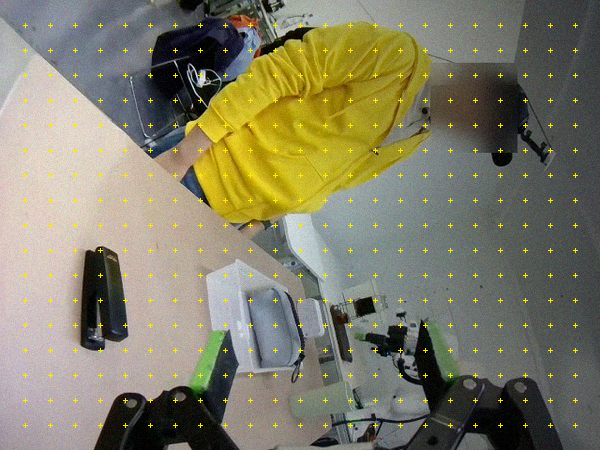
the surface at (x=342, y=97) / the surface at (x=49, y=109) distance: 23.3 inches.
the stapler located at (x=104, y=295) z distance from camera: 12.8 inches.
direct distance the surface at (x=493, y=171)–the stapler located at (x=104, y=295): 135.5 inches.
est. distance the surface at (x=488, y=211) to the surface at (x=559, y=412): 91.4 inches.
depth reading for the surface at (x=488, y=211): 133.3 inches.
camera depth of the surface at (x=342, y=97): 28.6 inches.
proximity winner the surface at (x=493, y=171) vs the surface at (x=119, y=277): The surface at (x=119, y=277).
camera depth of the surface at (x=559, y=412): 90.1 inches.
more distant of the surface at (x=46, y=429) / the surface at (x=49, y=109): The surface at (x=49, y=109).
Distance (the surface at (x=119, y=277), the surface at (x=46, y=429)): 7.8 inches.
